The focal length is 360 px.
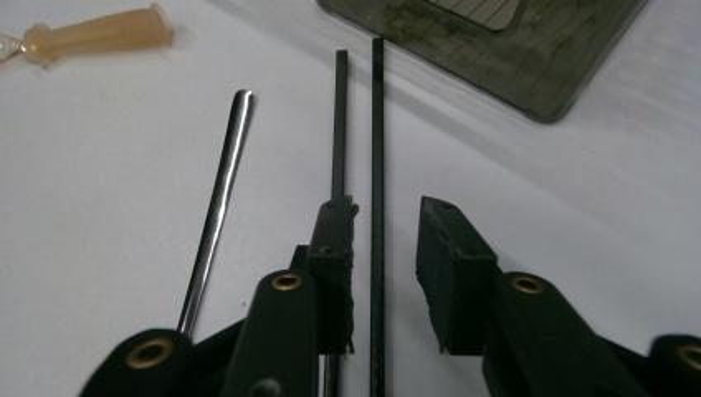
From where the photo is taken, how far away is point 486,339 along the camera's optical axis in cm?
7.2

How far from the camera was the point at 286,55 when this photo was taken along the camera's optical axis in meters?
0.19

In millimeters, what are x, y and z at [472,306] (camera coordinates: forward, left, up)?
(73, -25, -22)

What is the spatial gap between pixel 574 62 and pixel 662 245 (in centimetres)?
7.4

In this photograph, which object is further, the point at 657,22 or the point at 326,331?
the point at 657,22

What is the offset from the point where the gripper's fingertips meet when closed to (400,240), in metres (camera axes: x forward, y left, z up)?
(0.026, -0.011, -0.010)

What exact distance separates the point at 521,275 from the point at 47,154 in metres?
0.21

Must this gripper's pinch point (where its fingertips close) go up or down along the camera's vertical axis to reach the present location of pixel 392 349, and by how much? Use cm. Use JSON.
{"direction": "down", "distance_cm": 4.4}

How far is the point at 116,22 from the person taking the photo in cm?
19.7

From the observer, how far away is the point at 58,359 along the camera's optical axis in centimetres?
12.8

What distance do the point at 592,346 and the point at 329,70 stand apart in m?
0.17

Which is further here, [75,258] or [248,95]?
[248,95]

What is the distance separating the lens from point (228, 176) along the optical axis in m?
0.16

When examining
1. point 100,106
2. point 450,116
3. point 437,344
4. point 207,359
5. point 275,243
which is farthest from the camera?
point 100,106

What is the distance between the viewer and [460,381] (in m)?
0.12

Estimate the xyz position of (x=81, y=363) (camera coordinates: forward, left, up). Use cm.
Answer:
(12.7, 9.6, -5.9)

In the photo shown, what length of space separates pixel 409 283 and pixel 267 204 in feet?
0.22

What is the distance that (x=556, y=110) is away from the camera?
15.1cm

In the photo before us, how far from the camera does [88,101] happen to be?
190 mm

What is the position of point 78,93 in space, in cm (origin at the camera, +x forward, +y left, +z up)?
(19.4, 14.8, 5.7)

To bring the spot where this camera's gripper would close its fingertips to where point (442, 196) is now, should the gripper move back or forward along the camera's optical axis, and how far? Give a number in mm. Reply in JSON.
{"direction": "forward", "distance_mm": 34}

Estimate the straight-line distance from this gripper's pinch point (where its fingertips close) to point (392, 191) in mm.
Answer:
39

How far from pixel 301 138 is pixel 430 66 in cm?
7.5

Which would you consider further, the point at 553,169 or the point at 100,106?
the point at 100,106

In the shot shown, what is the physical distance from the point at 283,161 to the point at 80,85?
13.2cm

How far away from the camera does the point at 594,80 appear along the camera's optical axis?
168mm

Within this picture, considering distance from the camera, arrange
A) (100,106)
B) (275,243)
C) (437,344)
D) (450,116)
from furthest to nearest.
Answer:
(100,106)
(450,116)
(275,243)
(437,344)
